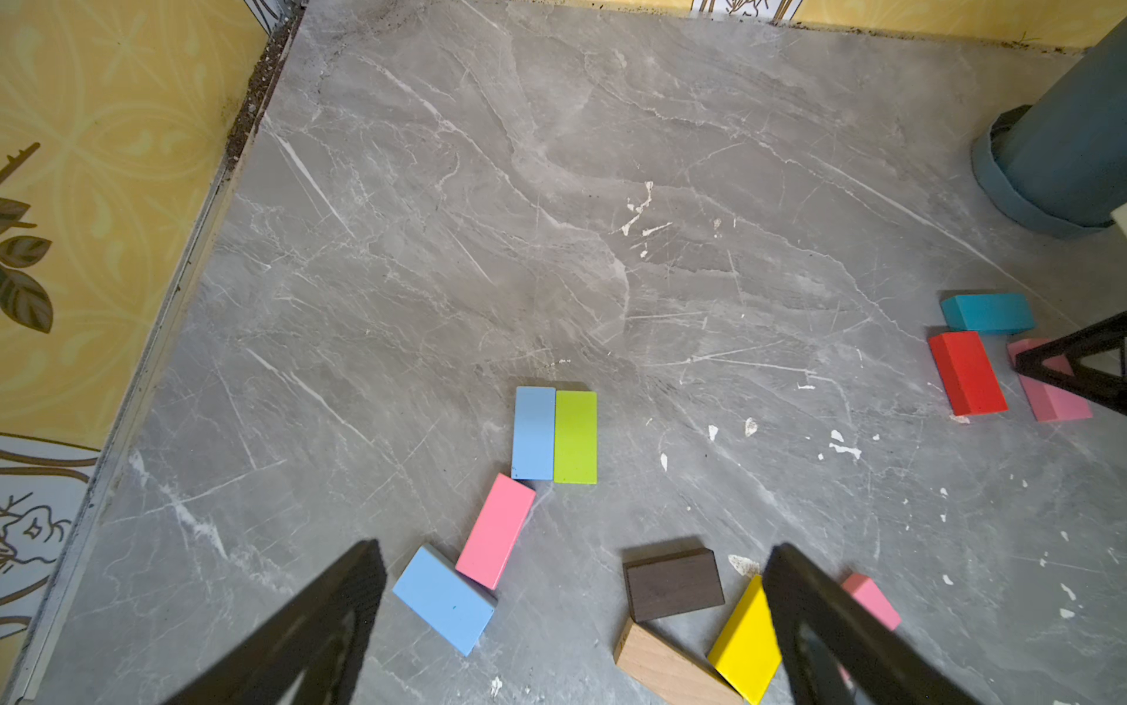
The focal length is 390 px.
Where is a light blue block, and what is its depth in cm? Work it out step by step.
Position in the image: (455, 606)
Endpoints: (406, 567), (483, 630)
Size in pixels = √((483 - 406)² + (630 - 567)²) = 99 px
Actual size ≈ 6.0 cm
Distance from the camera = focal length × actual size / size in pixels = 390 × 6.0 / 99 = 23.6 cm
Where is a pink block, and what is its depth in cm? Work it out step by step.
Position in the image: (483, 559)
Endpoints: (475, 522), (515, 540)
Size in pixels = √((515 - 475)² + (540 - 522)²) = 44 px
Actual size ≈ 2.8 cm
Distance from the camera = focal length × actual size / size in pixels = 390 × 2.8 / 44 = 24.8 cm
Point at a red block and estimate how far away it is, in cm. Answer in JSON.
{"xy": [972, 388], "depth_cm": 30.2}
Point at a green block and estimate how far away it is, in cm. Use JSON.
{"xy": [577, 405], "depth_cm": 28.5}
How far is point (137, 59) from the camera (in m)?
0.32
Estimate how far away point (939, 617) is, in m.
0.27
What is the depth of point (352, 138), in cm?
36.9
